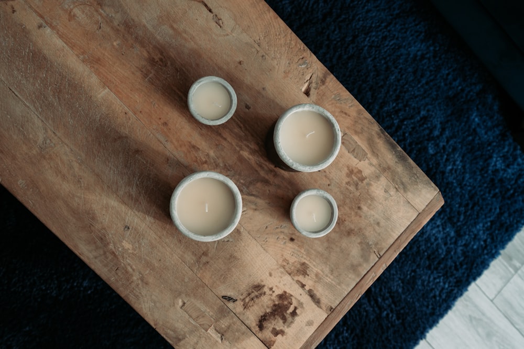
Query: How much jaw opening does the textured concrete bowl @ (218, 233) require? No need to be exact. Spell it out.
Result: twelve centimetres
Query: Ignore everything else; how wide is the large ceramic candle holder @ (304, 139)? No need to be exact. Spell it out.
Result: eleven centimetres
